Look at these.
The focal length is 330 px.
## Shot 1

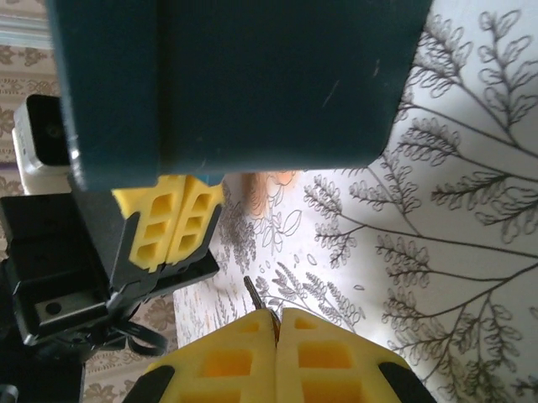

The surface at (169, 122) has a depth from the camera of 0.062 meters.
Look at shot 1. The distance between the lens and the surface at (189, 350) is 0.069 meters.
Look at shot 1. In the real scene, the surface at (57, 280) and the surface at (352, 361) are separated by 0.144 meters, point to point.
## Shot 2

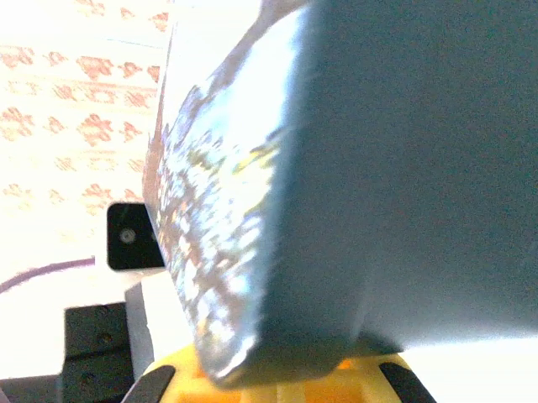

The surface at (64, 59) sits 0.646 meters from the camera.
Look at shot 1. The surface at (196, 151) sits 0.067 meters from the camera.
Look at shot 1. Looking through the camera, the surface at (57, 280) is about 0.151 meters away.
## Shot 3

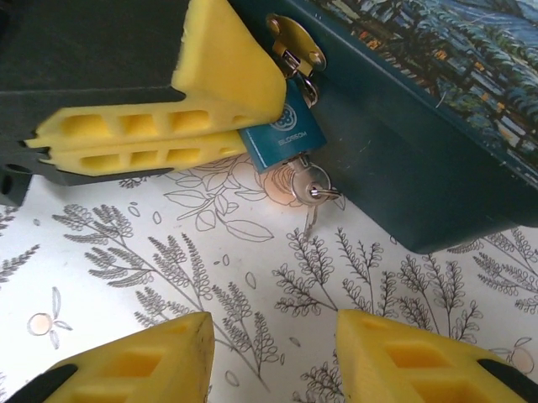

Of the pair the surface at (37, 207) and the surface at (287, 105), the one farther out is the surface at (37, 207).
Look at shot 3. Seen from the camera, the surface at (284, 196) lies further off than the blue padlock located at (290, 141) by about 0.046 meters.
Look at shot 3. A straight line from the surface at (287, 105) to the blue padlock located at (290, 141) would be 0.012 meters long.
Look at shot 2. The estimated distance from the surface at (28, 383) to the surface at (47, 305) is 0.507 meters.
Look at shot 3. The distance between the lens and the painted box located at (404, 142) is 0.095 meters.
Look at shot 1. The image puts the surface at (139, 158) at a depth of 0.063 meters.
